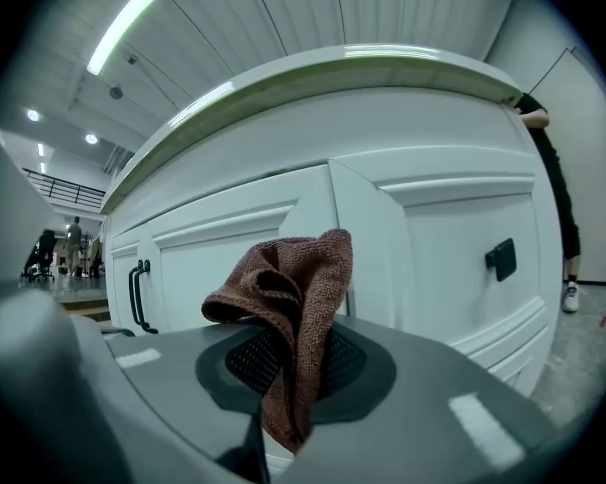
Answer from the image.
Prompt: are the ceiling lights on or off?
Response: On

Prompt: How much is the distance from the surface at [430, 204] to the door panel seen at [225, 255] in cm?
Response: Roughly 19.3 centimetres.

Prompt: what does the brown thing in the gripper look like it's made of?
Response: Terry or microfiber-type fabric

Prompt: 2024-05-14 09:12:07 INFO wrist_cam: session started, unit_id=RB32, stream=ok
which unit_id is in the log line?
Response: RB32

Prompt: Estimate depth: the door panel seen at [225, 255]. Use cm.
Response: Roughly 14.4 centimetres.

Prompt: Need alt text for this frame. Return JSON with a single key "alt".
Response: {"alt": "Fisheye view of a gripper holding a brown cloth in front of white cabinets with black handles"}

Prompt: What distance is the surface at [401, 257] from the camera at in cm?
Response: Roughly 10.1 centimetres.

